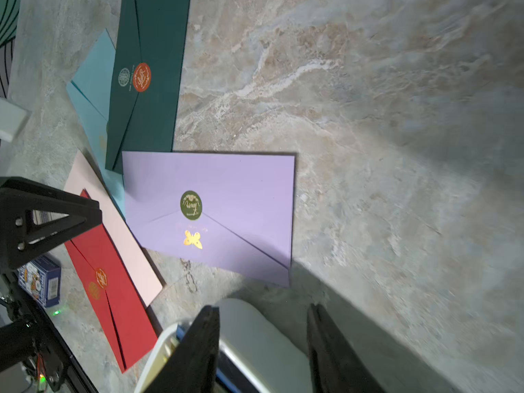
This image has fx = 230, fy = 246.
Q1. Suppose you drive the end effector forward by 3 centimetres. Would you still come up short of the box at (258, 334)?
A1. Yes.

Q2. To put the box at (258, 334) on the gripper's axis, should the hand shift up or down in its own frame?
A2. Down.

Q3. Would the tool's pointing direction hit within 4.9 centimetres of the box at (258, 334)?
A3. No.

